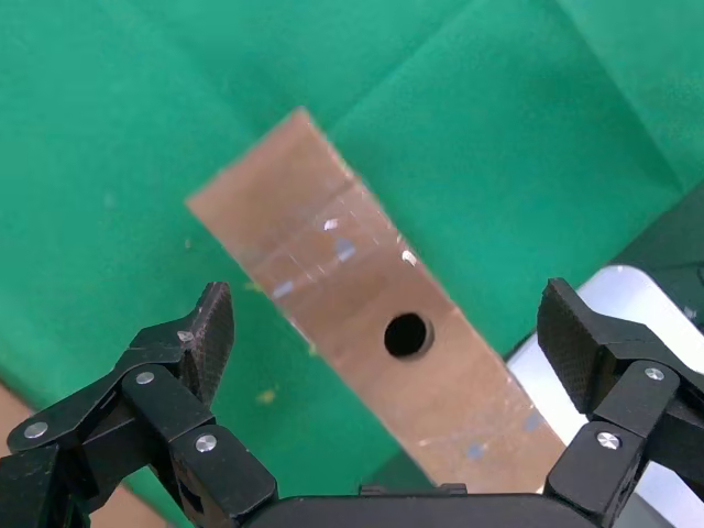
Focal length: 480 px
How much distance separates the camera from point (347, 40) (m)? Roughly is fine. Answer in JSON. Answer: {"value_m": 0.39}
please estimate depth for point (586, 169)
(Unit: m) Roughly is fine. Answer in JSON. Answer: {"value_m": 0.45}
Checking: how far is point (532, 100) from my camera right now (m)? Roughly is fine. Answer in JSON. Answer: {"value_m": 0.43}
